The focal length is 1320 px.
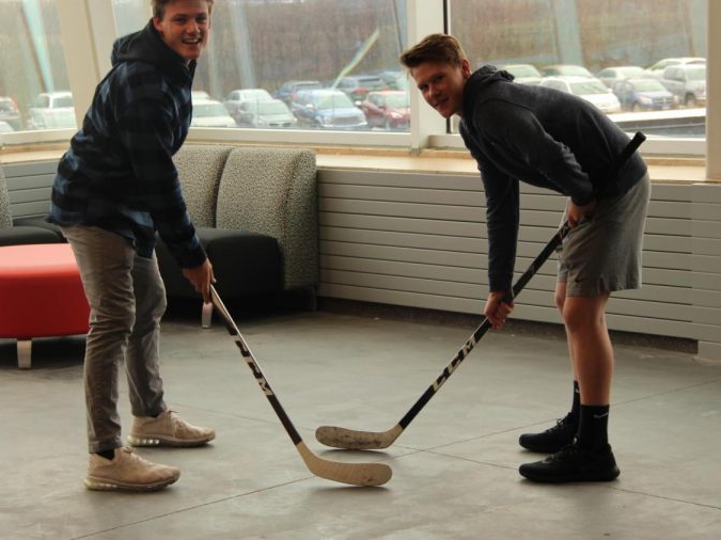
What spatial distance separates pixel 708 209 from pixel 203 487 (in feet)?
8.48

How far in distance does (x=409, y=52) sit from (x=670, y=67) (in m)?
3.06

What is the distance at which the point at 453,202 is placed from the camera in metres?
6.53

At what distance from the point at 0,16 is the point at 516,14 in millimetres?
4000

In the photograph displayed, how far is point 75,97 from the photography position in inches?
345

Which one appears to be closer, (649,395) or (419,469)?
(419,469)

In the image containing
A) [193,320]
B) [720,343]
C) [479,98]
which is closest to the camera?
[479,98]

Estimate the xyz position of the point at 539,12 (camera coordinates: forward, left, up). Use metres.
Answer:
(6.97, -0.94, 1.36)

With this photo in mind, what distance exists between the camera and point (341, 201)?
7097mm

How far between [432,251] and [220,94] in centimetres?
270

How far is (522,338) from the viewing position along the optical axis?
625 cm

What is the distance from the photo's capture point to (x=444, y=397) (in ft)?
16.7

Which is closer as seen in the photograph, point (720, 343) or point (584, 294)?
point (584, 294)

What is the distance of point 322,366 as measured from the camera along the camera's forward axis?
577cm

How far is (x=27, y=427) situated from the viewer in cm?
486

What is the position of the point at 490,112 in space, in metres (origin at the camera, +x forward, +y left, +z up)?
(3.66, -0.36, 0.43)

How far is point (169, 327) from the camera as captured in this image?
6934 mm

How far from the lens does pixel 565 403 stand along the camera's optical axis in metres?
4.94

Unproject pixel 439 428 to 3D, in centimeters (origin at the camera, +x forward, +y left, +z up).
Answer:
(461, -27, -55)

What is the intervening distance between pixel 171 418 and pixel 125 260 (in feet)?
2.39

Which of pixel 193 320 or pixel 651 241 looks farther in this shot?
pixel 193 320

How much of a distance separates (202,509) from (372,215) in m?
3.36

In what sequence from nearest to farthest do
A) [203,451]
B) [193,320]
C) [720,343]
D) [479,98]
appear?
[479,98]
[203,451]
[720,343]
[193,320]
